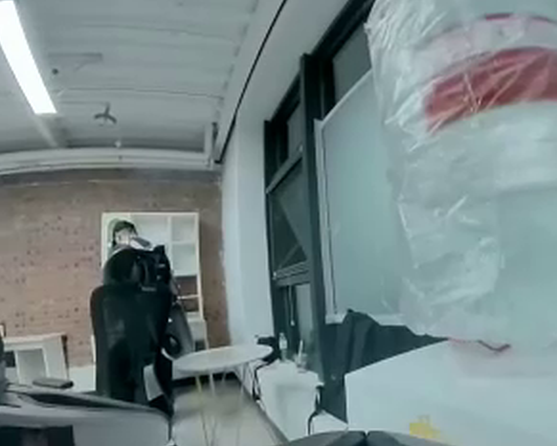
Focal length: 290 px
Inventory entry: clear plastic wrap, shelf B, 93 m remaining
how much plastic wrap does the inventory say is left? The inventory lists 93 m of clear plastic wrap remaining.
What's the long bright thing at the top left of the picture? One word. Light
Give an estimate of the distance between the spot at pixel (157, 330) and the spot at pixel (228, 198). 1.95 metres
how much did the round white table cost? Can't tell from a photo.
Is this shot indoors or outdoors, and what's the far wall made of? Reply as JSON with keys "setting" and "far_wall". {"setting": "indoors", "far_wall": "brick"}
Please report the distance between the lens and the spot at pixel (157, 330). 1.38 metres
